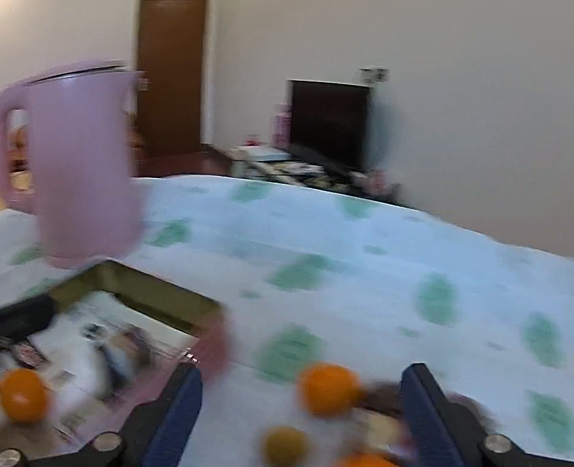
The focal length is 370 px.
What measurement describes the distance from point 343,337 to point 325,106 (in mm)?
1850

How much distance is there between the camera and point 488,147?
4.141 ft

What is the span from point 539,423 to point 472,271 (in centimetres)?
18.0

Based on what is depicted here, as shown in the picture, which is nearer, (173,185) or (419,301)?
(419,301)

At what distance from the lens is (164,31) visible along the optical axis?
3675 millimetres

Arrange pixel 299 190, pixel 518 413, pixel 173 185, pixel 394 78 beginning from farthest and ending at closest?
1. pixel 394 78
2. pixel 173 185
3. pixel 299 190
4. pixel 518 413

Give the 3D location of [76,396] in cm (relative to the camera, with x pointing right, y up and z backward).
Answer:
(-15.0, -11.0, -20.8)

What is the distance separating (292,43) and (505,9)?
5.493 feet

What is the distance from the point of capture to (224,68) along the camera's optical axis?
144.32 inches

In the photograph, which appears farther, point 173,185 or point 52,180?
point 173,185

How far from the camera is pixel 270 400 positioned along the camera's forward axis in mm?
226

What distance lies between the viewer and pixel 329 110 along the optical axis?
1.935 metres

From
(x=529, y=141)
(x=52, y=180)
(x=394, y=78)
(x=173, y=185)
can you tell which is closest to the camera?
(x=52, y=180)

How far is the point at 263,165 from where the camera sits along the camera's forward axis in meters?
2.192

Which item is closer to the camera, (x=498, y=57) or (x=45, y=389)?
(x=45, y=389)

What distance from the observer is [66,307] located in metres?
0.275

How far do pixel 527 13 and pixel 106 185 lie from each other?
57.46 inches

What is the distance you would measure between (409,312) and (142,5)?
4523 mm

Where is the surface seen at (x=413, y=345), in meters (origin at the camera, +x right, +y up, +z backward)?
(0.107, -0.093, -0.284)

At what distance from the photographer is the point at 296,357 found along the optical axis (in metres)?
0.267

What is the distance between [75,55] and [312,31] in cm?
284.7

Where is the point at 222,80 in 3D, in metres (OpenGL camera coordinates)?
(-0.707, 1.683, -3.719)

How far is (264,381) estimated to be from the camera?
0.243 m
